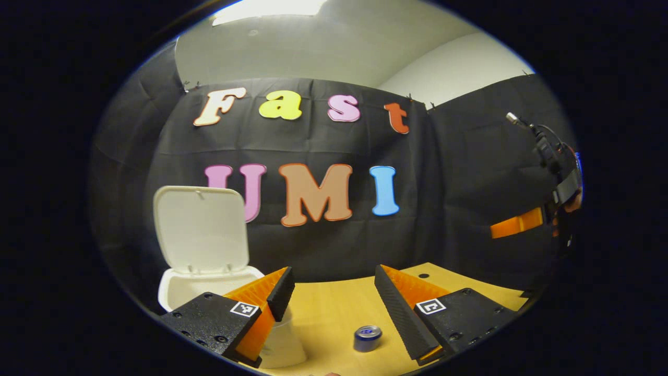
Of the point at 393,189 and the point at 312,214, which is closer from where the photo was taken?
the point at 312,214

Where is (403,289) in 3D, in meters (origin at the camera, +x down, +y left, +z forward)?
(0.080, -0.049, 0.089)

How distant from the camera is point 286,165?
0.68 metres

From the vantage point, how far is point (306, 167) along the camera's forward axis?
27.47 inches

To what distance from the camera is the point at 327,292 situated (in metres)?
0.56

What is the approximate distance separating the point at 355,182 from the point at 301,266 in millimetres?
512

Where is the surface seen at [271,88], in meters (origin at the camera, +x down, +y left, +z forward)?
(-0.672, 0.364, 0.744)

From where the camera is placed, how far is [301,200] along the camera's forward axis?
0.69m

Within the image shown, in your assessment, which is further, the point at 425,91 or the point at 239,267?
the point at 425,91

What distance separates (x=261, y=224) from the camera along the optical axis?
63.6 cm

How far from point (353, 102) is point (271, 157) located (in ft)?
1.90

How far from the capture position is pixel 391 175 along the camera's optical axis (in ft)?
2.67

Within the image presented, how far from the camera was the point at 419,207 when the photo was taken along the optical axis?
0.81m

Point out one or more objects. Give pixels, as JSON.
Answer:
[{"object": "desk", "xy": [334, 318]}]

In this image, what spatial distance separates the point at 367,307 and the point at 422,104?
4.498 feet

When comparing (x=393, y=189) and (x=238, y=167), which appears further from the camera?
(x=393, y=189)

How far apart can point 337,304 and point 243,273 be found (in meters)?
0.40

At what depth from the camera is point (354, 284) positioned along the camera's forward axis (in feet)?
2.03
